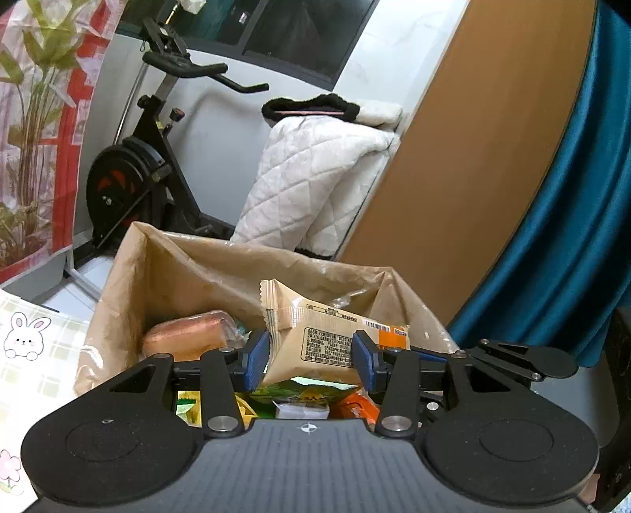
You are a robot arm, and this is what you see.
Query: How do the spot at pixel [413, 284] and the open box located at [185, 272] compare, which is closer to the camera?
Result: The open box located at [185, 272], it seems.
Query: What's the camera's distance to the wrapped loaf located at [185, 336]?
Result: Around 24.4 cm.
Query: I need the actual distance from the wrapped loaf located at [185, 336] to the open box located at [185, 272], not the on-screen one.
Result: Roughly 6.1 cm in a straight line.
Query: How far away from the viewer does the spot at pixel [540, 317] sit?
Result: It's about 48.8 cm away.
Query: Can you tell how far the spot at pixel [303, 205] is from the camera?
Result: 72.1 cm, roughly.
